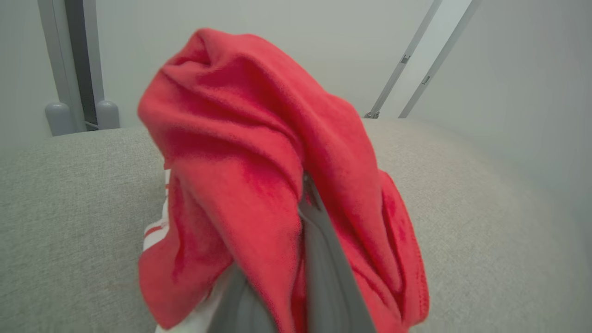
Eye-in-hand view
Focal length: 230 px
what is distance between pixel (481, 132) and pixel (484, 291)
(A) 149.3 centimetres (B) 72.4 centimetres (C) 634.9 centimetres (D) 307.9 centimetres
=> (B)
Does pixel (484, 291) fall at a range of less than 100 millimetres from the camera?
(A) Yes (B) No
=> (B)
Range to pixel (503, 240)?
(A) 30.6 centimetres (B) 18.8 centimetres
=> (A)
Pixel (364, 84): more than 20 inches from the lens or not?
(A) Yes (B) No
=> (A)
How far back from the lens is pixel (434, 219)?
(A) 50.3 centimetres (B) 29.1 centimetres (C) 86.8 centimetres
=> (B)
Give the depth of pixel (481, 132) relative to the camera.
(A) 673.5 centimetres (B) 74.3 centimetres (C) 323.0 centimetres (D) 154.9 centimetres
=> (B)
